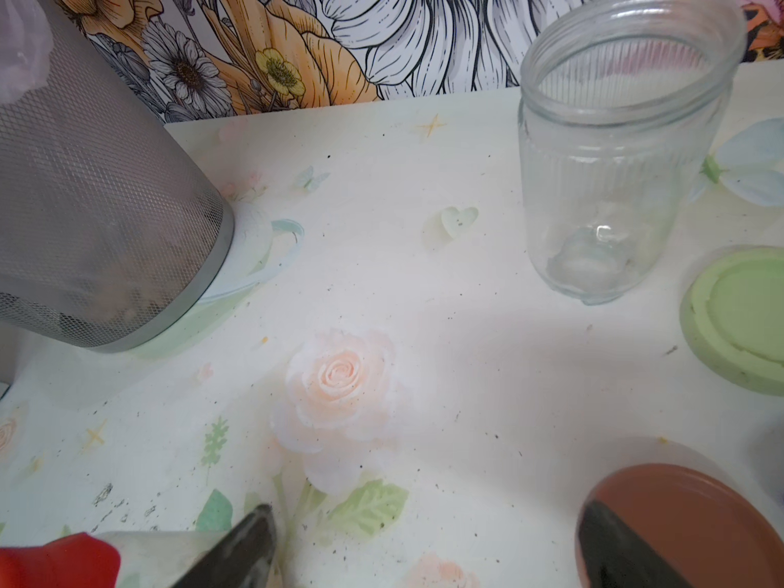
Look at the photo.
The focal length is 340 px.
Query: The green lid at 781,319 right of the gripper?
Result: Yes.
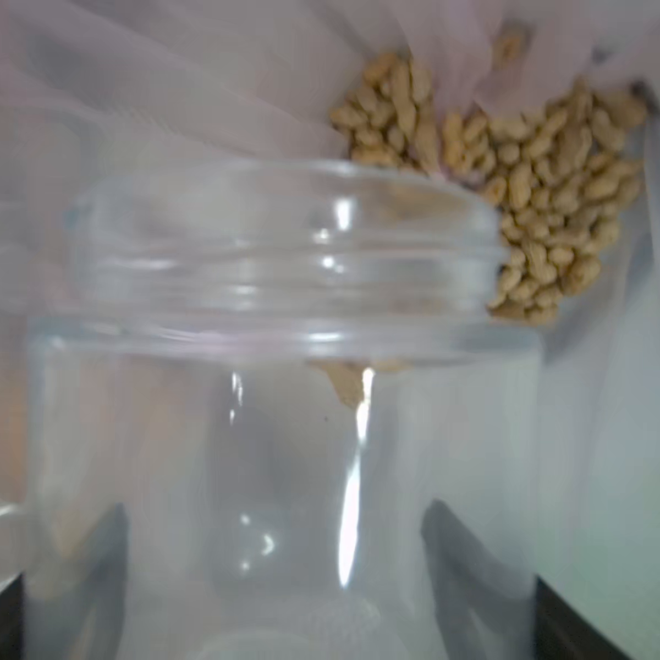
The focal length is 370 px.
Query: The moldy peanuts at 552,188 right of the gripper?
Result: Yes.
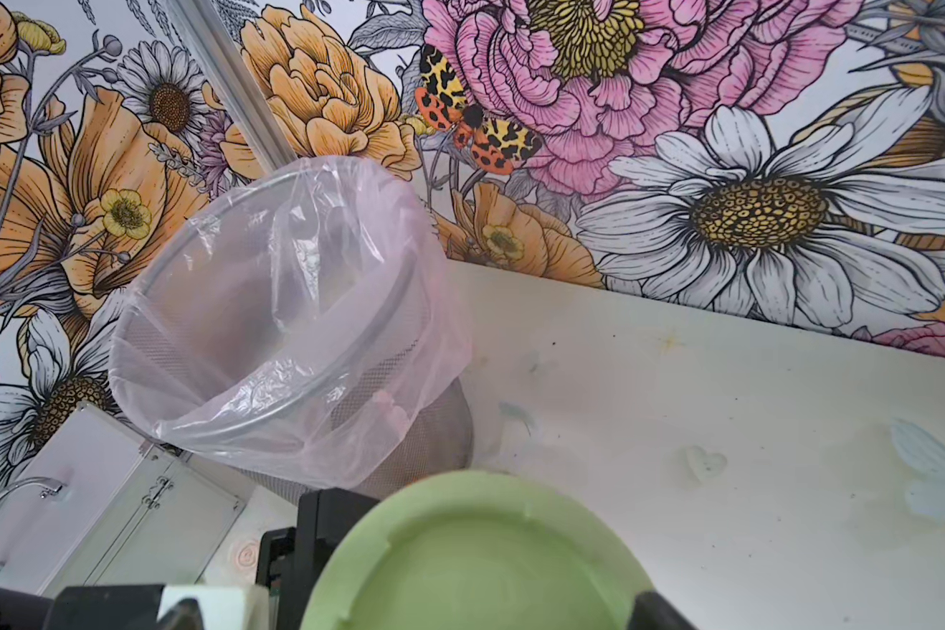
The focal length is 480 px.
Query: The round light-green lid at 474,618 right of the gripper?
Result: Yes.
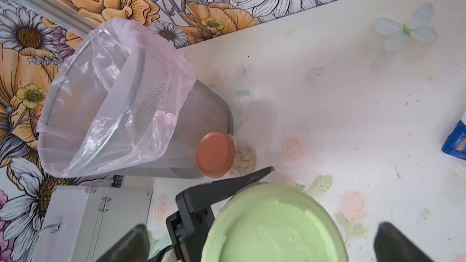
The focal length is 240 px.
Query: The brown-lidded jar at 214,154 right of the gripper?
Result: No.
